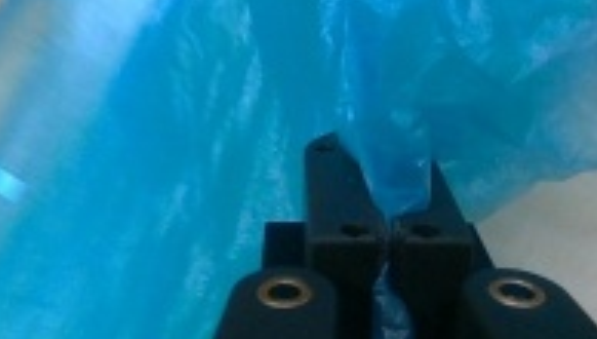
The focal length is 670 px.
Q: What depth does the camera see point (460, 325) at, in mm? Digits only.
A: 74
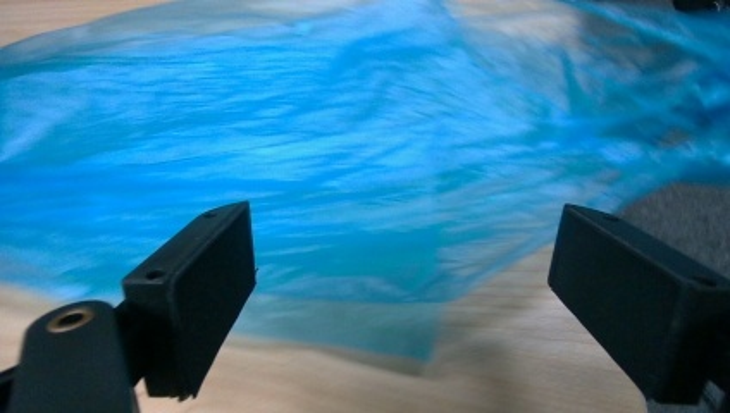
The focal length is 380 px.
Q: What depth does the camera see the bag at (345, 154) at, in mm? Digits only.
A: 185
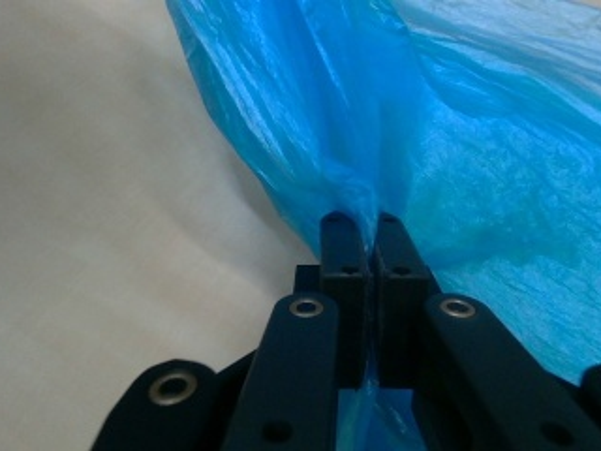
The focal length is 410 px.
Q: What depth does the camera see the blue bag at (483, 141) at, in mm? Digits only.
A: 115
